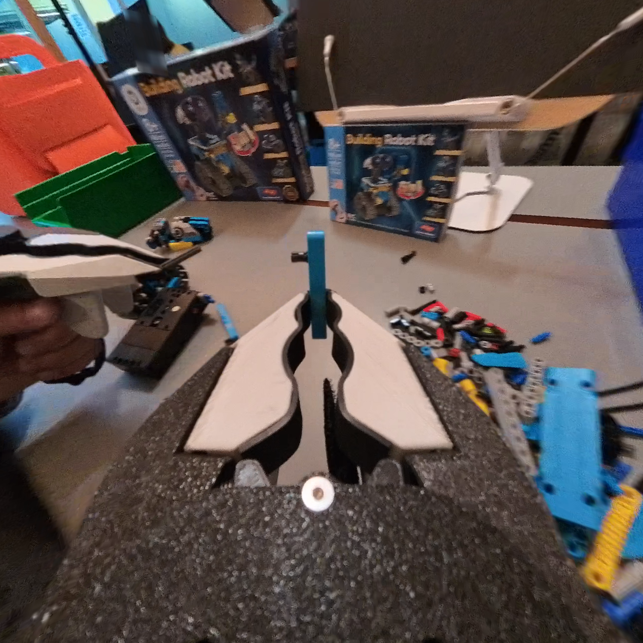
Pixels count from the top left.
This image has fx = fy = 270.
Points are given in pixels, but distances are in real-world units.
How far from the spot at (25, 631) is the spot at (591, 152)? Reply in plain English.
The 3D distance between the spot at (591, 152) and the spot at (25, 631) comes to 99.6 in.
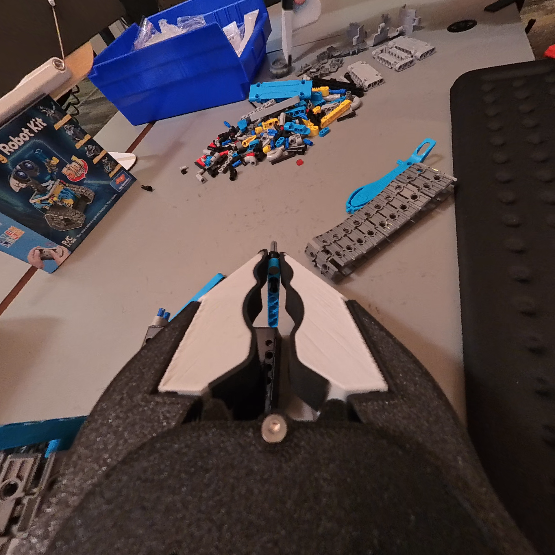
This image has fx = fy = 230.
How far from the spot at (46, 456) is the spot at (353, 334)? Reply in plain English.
The 3D distance between the spot at (353, 334) and the spot at (46, 456) comes to 5.7 in.
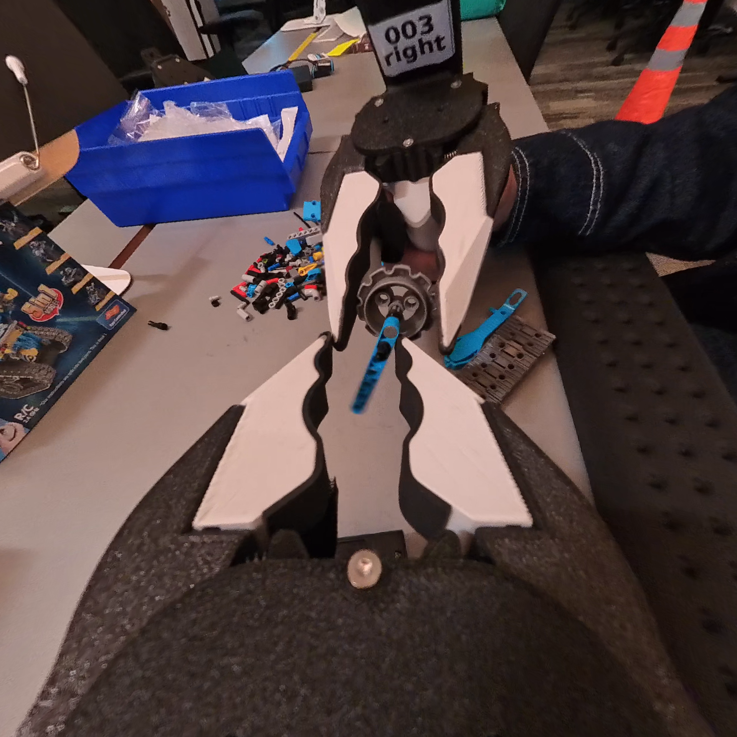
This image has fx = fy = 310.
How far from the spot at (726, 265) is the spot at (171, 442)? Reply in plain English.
The 3D distance between the spot at (171, 442) and the spot at (726, 265) comes to 19.6 in.
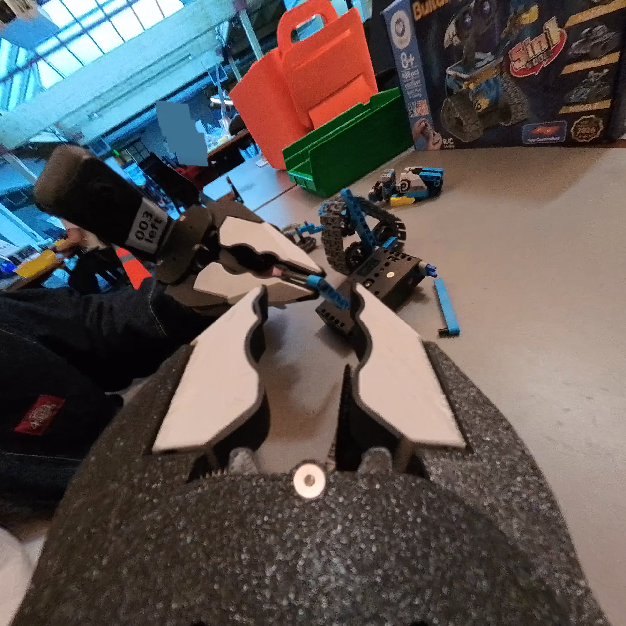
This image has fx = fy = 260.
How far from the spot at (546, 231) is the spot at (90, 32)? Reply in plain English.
The 3D distance between the spot at (90, 32) and the spot at (546, 231) comes to 296.1 in.
